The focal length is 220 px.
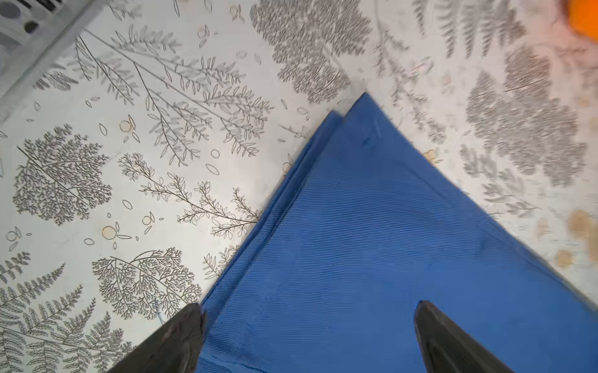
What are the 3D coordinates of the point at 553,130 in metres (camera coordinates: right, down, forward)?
(0.255, -0.053, 0.211)

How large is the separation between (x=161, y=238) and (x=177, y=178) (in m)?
0.044

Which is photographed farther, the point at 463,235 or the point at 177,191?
the point at 463,235

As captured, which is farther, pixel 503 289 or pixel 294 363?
pixel 503 289

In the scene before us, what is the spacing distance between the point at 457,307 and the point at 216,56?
0.293 metres

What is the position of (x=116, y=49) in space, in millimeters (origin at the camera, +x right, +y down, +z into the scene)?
(-128, -90, 156)

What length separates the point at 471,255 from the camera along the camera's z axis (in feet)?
0.657

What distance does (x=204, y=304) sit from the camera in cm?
16.8

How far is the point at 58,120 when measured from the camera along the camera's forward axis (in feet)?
0.501

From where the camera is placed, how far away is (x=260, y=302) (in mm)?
173

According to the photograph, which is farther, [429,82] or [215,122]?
[429,82]

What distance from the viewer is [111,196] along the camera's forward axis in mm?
159

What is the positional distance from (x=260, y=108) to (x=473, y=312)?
0.262m

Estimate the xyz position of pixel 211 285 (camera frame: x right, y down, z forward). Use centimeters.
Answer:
(-6.8, 7.3, 17.1)

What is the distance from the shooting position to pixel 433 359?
0.079 metres

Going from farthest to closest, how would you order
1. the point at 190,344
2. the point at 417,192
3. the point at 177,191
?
1. the point at 417,192
2. the point at 177,191
3. the point at 190,344

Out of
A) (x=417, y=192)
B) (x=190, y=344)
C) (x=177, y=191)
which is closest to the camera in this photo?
(x=190, y=344)

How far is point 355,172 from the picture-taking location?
0.595ft

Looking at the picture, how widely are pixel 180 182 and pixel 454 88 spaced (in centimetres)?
24.5

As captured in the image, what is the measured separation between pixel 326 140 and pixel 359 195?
52mm

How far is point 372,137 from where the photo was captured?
182mm

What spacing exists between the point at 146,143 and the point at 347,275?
0.184m

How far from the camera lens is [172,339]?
0.249 ft
